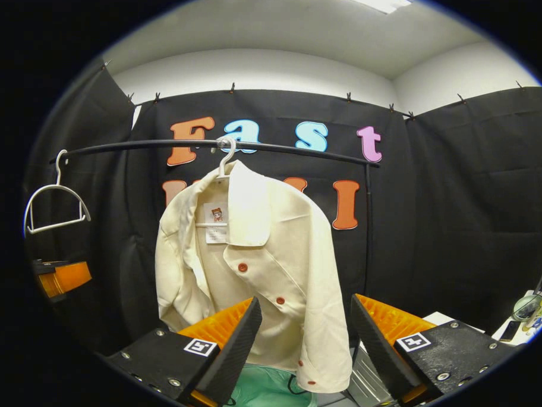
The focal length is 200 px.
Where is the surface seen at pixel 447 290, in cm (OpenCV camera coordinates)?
(118.4, 68.1, 73.0)

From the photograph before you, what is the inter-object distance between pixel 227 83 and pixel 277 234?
1.328m

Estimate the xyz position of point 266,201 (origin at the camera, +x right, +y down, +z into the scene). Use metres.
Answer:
(-0.008, -0.004, 0.325)

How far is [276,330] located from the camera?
0.324 m

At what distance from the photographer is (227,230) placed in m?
0.310

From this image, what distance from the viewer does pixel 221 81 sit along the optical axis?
3.527 feet

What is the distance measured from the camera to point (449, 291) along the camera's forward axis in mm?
714

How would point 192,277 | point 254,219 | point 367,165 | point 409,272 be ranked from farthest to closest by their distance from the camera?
point 409,272, point 367,165, point 192,277, point 254,219

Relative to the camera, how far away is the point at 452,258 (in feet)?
2.492

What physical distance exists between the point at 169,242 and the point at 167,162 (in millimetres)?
791

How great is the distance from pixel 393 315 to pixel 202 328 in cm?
12.0

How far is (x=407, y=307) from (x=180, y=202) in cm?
176.4

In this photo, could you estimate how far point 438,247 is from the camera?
2.911 feet

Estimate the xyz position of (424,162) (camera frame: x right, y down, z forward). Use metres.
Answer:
(1.117, -0.376, 1.044)

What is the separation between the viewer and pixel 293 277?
312 mm

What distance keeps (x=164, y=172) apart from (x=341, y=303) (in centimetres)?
112.0

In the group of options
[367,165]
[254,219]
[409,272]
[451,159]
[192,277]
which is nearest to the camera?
[254,219]

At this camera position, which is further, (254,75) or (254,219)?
(254,75)

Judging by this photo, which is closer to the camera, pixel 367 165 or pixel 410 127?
pixel 367 165

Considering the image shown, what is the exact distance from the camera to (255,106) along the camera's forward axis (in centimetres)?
106.2

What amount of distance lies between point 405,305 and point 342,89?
2101 millimetres

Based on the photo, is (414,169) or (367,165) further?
(414,169)

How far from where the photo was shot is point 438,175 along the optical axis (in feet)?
3.025
